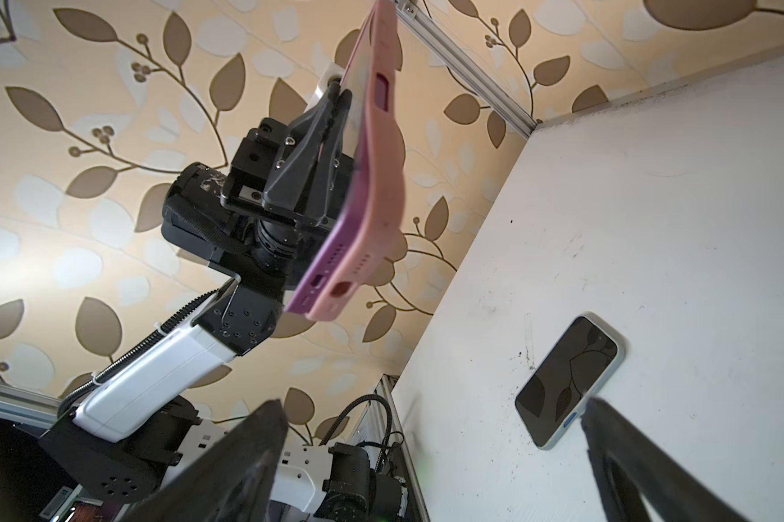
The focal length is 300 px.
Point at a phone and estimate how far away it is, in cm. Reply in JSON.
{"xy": [586, 354], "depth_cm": 35.4}
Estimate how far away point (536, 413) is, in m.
0.371
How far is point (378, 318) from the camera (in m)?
0.759
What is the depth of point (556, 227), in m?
0.517
